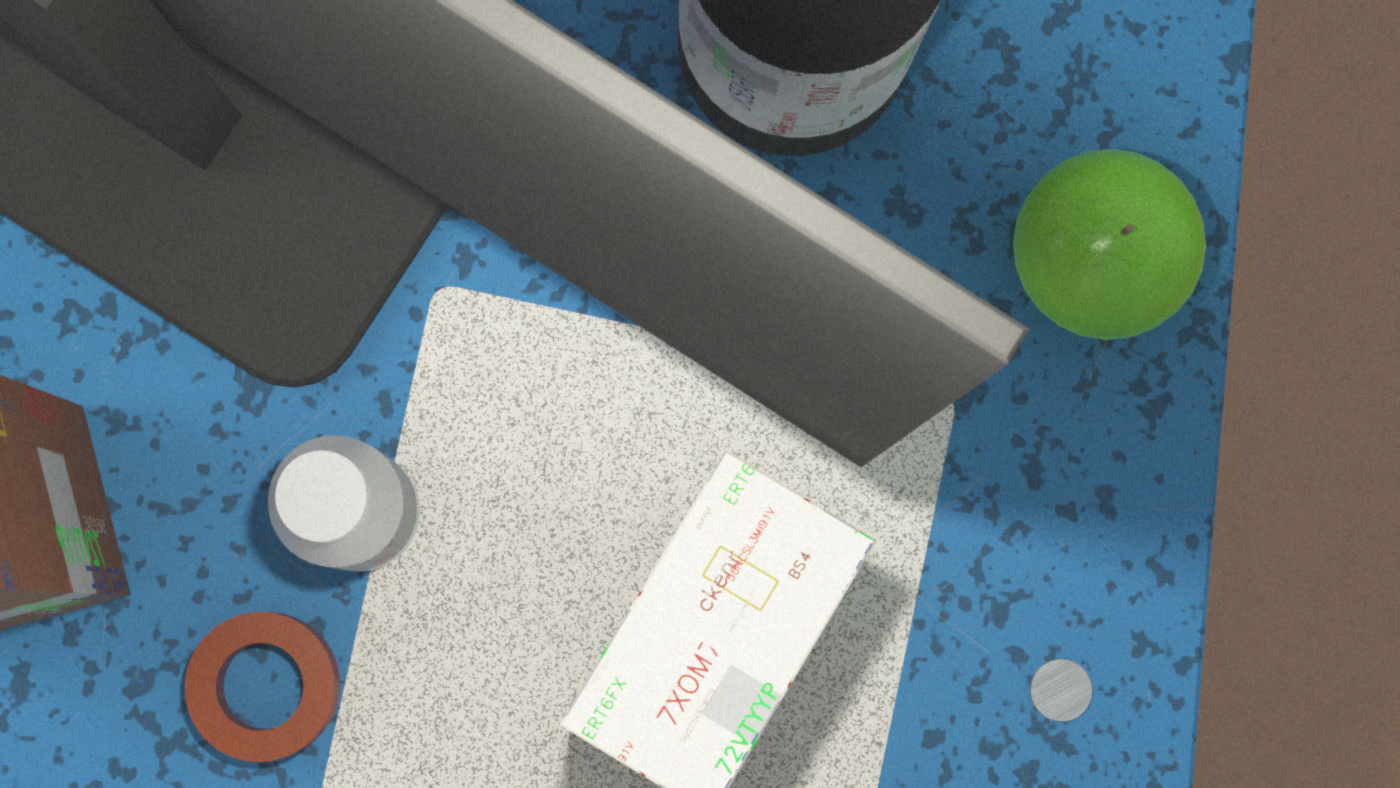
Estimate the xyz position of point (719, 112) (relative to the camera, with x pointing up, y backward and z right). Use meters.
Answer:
(0.104, -1.000, 0.007)

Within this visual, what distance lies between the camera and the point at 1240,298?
197.0 cm

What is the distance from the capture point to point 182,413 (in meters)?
1.017

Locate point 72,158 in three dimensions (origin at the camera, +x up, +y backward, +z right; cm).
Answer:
(8.8, -101.4, -23.5)

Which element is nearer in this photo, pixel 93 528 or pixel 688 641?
pixel 688 641

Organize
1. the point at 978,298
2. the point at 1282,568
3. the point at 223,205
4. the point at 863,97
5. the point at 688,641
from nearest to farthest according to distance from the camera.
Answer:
1. the point at 978,298
2. the point at 688,641
3. the point at 863,97
4. the point at 223,205
5. the point at 1282,568

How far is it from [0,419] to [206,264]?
160 millimetres

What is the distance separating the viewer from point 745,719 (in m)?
0.852

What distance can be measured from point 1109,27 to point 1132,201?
0.326 feet

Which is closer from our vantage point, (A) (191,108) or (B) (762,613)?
(B) (762,613)

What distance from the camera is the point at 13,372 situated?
1017 millimetres

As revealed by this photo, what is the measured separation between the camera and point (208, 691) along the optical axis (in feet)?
3.247

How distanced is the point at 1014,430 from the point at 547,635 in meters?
0.192

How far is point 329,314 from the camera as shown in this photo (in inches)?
39.81

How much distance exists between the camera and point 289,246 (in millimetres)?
1013

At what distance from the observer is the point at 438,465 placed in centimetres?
101.7

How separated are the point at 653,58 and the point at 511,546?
0.193 m
